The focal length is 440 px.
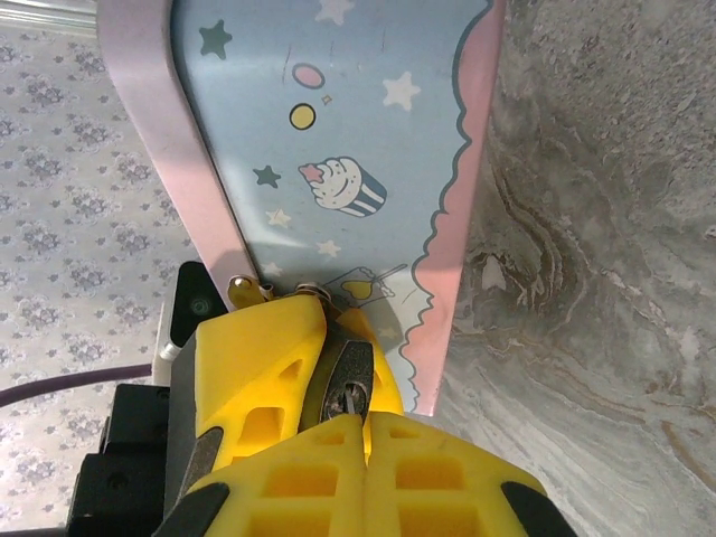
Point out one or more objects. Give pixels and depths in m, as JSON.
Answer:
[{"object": "tiny dark padlock", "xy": [342, 378], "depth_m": 0.104}, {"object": "pastel cartoon tin", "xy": [336, 134], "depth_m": 0.085}, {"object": "little silvery key", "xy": [312, 291], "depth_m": 0.120}]

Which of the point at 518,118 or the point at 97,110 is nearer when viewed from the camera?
the point at 518,118

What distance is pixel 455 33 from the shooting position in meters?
0.07

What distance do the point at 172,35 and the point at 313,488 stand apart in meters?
0.08

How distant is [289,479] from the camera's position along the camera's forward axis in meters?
0.07

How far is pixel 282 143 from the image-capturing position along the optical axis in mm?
88

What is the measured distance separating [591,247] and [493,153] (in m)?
0.08

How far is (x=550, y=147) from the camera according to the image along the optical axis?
0.18 m

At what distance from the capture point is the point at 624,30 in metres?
0.15

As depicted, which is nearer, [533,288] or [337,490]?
[337,490]

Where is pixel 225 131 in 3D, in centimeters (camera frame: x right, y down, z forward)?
(-2.7, -2.8, 8.7)

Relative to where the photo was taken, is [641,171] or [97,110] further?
[97,110]

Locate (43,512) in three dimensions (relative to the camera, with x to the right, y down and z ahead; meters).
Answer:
(-0.470, 0.363, 0.644)

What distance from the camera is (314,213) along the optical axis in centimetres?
10.2

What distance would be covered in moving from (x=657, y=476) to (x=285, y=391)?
12.3 centimetres

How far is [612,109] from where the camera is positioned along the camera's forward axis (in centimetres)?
15.4

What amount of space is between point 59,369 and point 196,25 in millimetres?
756

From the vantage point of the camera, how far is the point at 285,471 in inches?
2.82
